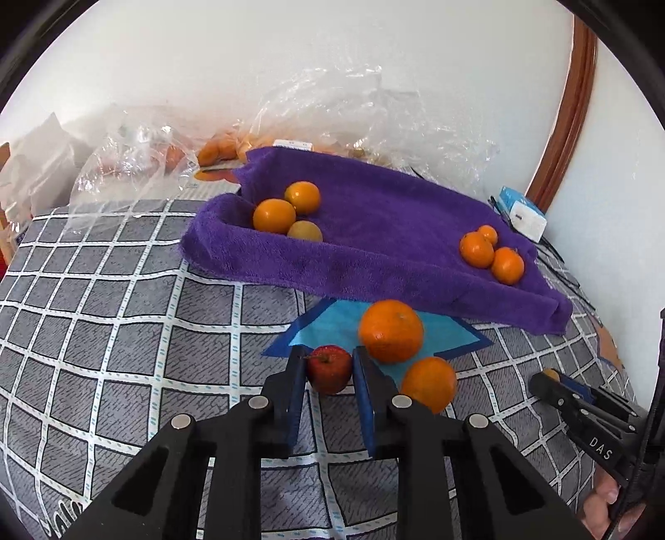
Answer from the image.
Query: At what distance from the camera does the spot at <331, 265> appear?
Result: 6.3 in.
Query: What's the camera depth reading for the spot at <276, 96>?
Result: 11.8 in.
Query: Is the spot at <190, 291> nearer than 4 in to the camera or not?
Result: No.
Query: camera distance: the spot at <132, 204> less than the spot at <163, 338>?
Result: No.
